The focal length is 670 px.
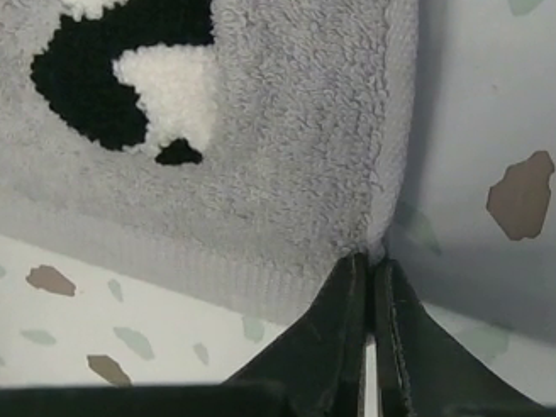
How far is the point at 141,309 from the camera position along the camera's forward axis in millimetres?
205

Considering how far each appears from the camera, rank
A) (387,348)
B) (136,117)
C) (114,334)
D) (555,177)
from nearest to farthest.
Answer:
1. (387,348)
2. (555,177)
3. (136,117)
4. (114,334)

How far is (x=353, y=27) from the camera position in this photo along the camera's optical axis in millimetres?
120

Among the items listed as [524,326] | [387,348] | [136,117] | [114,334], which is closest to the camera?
[387,348]

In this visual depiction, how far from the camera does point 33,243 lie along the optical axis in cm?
21.4

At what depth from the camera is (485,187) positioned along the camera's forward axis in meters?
0.12

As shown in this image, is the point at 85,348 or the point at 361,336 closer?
the point at 361,336

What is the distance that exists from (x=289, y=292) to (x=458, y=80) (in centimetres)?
7.5

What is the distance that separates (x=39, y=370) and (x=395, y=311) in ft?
0.62

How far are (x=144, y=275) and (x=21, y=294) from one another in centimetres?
6.1

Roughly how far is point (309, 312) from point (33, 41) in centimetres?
10.3

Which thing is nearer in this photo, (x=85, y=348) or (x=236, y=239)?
(x=236, y=239)

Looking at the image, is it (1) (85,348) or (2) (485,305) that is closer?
(2) (485,305)

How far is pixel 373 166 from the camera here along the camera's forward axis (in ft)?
0.44

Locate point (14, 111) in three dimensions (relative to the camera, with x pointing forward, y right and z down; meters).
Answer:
(0.184, -0.067, -0.025)

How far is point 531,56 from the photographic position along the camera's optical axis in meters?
0.11

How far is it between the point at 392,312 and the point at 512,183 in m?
0.04

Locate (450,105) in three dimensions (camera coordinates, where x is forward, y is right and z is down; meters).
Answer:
(0.120, 0.032, -0.019)

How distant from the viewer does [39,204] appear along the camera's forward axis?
20.1 cm

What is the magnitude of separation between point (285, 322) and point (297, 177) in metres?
0.05

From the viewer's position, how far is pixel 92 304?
0.22 metres

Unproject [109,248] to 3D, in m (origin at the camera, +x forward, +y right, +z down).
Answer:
(0.197, -0.047, 0.011)

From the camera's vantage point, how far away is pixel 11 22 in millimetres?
169
